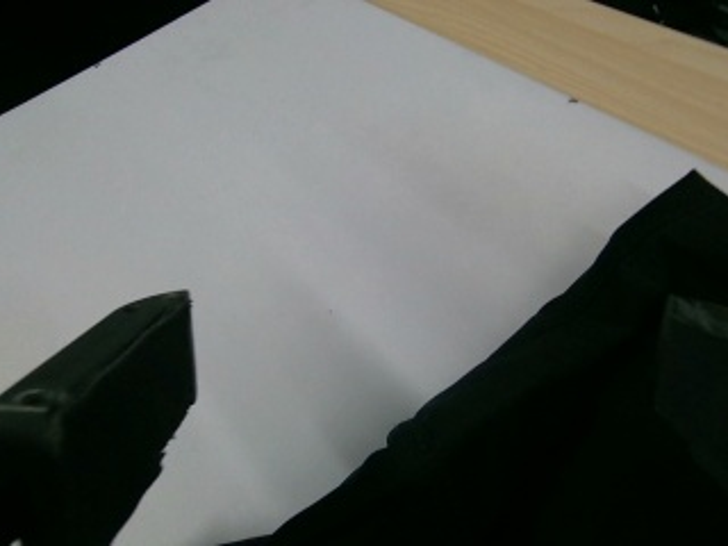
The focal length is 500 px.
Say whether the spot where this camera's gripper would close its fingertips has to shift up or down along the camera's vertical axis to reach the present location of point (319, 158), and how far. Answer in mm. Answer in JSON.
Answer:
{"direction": "up", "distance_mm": 53}

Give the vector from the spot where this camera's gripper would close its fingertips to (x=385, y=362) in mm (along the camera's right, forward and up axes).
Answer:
(-4, 33, -20)

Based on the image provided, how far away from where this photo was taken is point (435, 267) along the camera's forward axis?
0.531ft

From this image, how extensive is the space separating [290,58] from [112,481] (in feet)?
0.728

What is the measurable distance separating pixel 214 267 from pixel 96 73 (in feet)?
0.517

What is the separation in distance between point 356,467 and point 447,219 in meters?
0.087

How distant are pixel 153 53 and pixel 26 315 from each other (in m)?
0.157

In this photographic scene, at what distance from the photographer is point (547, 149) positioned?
0.183m

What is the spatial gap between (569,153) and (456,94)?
0.056 meters

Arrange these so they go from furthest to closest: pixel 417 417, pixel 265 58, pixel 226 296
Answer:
1. pixel 265 58
2. pixel 226 296
3. pixel 417 417

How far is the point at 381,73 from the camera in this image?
0.223 metres

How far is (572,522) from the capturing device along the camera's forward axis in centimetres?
10.8

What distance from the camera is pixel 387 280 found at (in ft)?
0.531

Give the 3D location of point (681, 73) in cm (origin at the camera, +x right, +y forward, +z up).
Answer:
(14.6, 22.3, 9.2)

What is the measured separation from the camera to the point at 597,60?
237 millimetres

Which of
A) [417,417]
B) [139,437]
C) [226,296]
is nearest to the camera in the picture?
[139,437]

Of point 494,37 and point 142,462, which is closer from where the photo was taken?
point 142,462

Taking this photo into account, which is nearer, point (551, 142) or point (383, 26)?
point (551, 142)

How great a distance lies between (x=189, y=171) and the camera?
20.6cm

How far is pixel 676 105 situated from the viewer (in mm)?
213

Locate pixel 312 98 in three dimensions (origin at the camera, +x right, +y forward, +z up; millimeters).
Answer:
(-23, 220, 78)

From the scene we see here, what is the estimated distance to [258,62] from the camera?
0.242 metres

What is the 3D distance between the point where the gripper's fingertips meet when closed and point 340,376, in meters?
0.045

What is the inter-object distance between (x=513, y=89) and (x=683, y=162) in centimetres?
7.1

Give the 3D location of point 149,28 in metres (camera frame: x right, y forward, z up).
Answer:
(-0.129, 0.298, 0.147)

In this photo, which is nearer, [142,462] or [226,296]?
[142,462]

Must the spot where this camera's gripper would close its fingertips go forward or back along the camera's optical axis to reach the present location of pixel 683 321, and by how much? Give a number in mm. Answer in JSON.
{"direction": "back", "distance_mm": 32}
